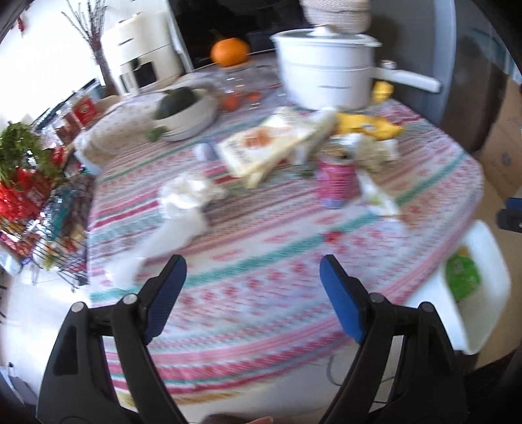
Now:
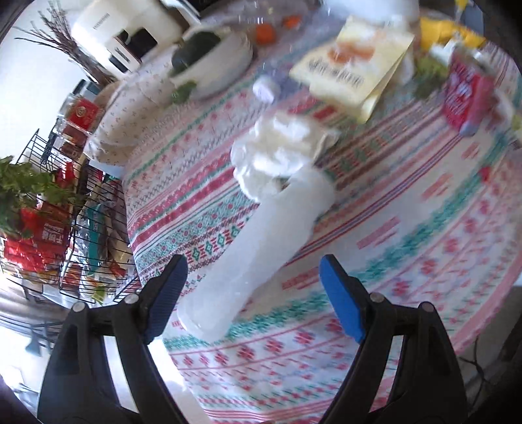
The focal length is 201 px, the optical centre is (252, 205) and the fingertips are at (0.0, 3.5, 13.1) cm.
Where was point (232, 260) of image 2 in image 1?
[140, 247]
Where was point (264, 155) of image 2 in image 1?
[176, 195]
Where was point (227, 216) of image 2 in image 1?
[154, 225]
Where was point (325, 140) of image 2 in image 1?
[216, 195]
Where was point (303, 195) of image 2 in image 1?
[187, 222]
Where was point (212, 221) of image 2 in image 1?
[145, 225]
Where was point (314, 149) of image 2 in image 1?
[204, 199]
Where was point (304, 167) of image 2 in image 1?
[194, 207]
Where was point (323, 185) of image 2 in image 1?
[200, 219]
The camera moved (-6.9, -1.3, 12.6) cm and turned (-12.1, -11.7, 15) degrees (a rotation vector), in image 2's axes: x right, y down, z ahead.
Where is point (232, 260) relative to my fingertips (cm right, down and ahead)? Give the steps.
Same point in image 1: (140, 247)
Lens distortion: too large to triangulate
Estimated depth ~ 14.1 cm
Right of the camera = (x - centre x) * depth / focal length = (232 - 252) * 14.1 / 201 = -1.4 cm
Down from the camera = (y - centre y) * depth / focal length = (260 - 205) * 14.1 / 201 = 3.9 cm
Offset = (right, down, depth) - fingertips = (-1.4, 3.9, 14.1) - (0.0, 3.5, 13.1) = (-1.4, 0.4, 1.0) cm
Is that point where the fingertips would close? maybe
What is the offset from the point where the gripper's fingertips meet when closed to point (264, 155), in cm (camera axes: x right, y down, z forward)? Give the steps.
Same point in image 1: (176, 195)
Lens distortion: too large to triangulate
Estimated depth ~ 16.0 cm
Right of the camera = (x - centre x) * depth / focal length = (264 - 252) * 16.0 / 201 = 1.0 cm
Down from the camera = (y - centre y) * depth / focal length = (155 - 205) * 16.0 / 201 = -4.0 cm
Offset = (right, down, depth) - fingertips = (1.0, -4.0, 16.0) - (0.0, 3.5, 13.1) = (1.0, -7.5, 2.9) cm
Is that point where the fingertips would close? no
